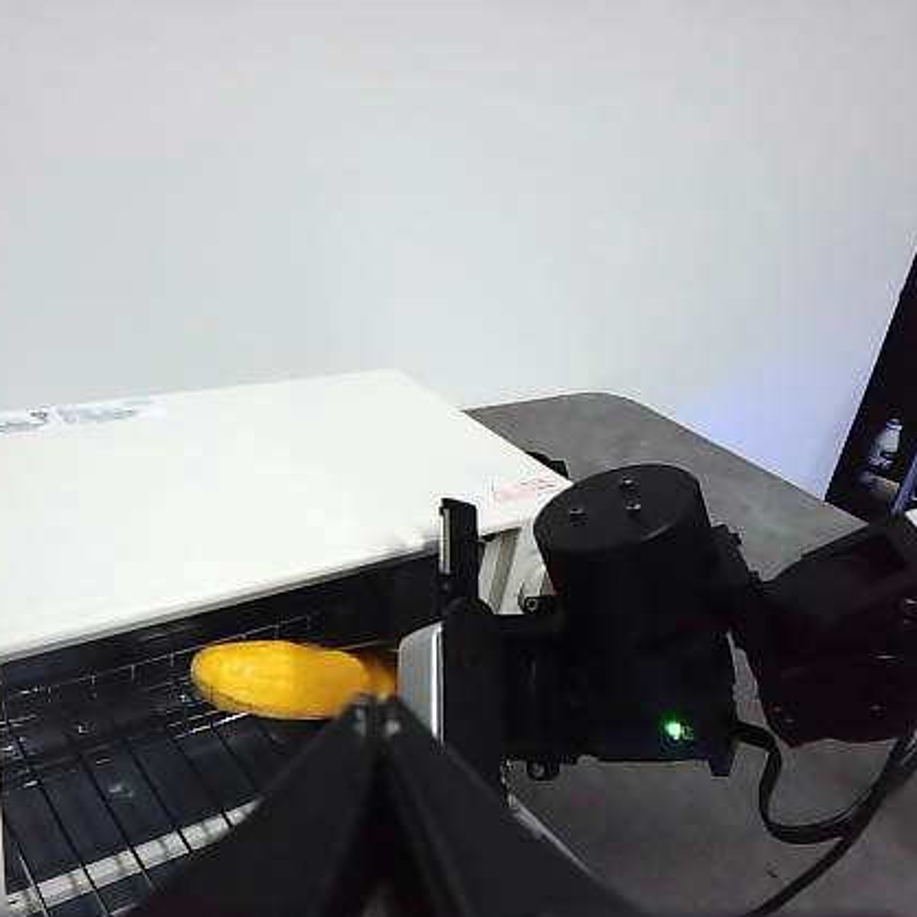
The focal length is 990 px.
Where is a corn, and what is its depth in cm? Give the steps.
Pixel: (284, 678)
Endpoints: (293, 643), (293, 718)
Size in pixels = 718 − 643 = 75 px
Real size ≈ 3.5 cm
Depth = focal length × real size ÷ size in pixels = 990 × 3.5 ÷ 75 = 46.2 cm
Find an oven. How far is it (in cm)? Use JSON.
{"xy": [187, 494], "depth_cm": 48.8}
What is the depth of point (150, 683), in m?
0.586
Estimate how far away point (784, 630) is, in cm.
36.2
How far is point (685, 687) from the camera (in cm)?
37.0
